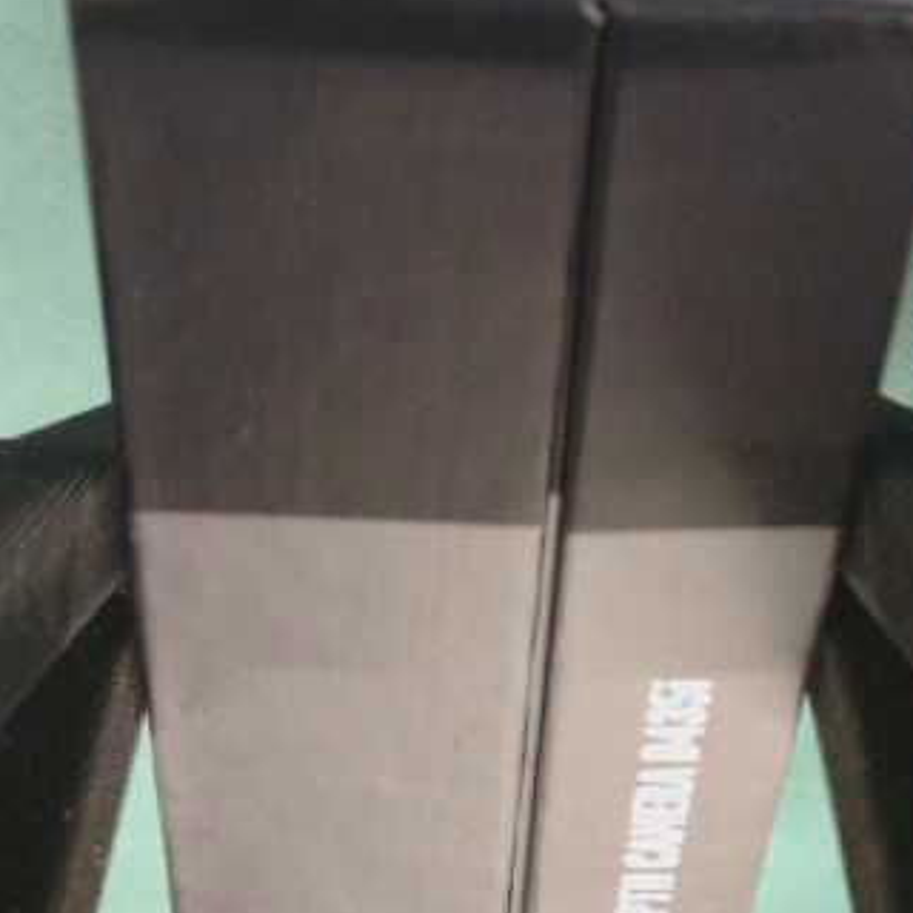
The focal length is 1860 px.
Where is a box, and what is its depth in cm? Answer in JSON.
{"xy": [780, 7], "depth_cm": 9.8}
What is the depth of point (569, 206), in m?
0.106
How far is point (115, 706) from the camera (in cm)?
14.0
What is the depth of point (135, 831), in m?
0.322
